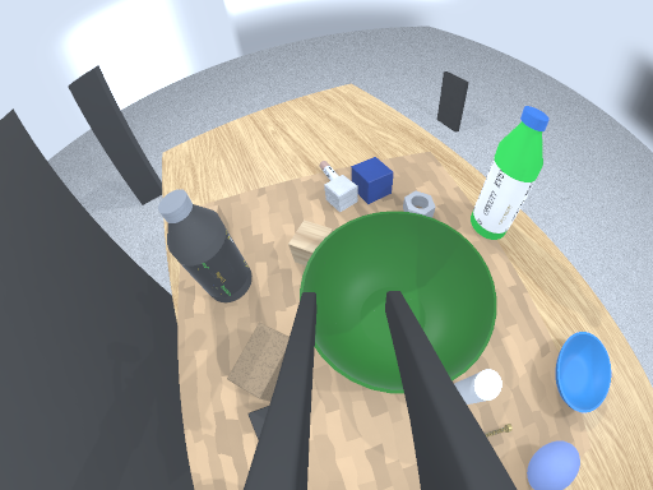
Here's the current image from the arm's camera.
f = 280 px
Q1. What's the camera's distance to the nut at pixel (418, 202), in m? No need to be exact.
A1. 0.37 meters or so.

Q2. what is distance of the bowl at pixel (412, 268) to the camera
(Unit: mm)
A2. I'd estimate 303 millimeters.

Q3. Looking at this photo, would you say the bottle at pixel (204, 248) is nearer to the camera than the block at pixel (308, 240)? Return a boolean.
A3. true

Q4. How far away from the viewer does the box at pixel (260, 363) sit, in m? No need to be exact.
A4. I'd estimate 0.22 meters.

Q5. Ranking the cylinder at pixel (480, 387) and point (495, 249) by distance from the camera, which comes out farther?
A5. Looks like point (495, 249).

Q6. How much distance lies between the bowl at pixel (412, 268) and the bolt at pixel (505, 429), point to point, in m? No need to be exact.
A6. roughly 0.21 meters

